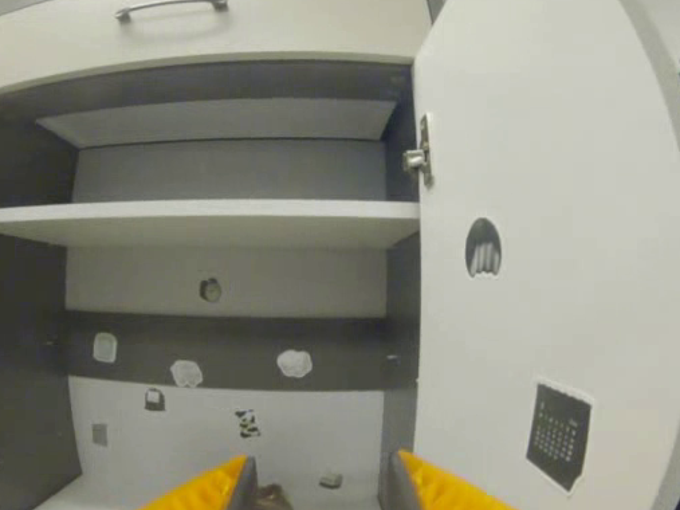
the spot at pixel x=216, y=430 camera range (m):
0.574
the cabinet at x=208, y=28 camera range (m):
0.334
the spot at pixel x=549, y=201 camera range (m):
0.155
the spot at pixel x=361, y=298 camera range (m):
0.620
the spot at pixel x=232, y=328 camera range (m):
0.599
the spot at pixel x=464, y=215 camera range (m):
0.245
